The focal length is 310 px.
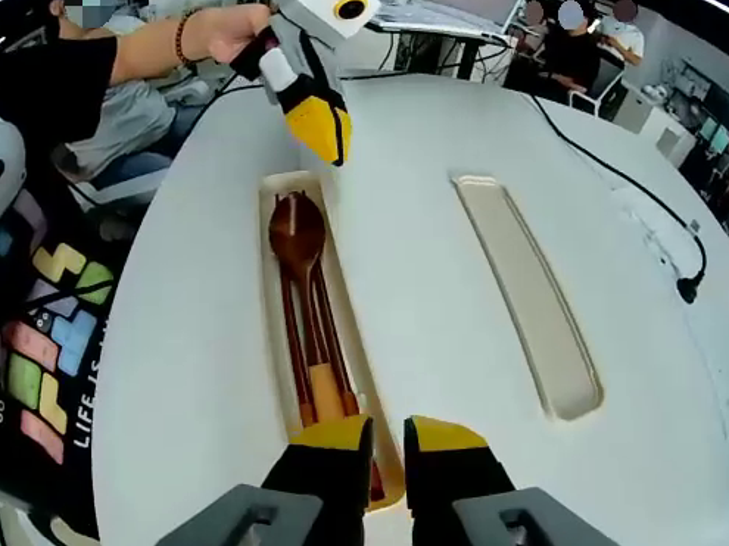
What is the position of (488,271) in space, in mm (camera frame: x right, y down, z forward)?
(94, -1, 223)

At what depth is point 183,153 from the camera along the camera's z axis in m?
0.30

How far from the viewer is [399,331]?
0.19 m

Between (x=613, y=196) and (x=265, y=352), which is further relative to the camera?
(x=613, y=196)

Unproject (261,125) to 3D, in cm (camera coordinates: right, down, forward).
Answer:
(-12.8, -17.8, 33.4)

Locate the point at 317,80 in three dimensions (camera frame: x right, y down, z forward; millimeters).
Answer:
(-40, -151, 209)

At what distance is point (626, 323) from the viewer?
0.20 m

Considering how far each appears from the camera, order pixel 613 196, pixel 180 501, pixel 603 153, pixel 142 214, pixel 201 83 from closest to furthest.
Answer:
pixel 180 501 < pixel 613 196 < pixel 142 214 < pixel 603 153 < pixel 201 83

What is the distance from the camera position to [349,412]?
150mm

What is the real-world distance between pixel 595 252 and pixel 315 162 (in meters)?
0.30

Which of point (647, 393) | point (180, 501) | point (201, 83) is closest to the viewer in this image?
point (180, 501)

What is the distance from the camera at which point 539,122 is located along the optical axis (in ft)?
1.43

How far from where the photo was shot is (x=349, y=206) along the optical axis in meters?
0.25

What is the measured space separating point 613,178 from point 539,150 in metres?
0.15

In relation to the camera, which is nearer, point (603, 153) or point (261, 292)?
point (261, 292)

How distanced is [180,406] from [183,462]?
0.03 meters

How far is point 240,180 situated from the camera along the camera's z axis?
0.880 feet

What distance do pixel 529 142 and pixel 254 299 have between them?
0.41 m

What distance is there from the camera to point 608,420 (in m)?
0.15

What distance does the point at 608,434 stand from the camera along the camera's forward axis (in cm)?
14.4

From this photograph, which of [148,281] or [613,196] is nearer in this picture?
[148,281]

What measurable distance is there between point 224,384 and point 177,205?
0.583ft

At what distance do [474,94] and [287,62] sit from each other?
1.403 ft
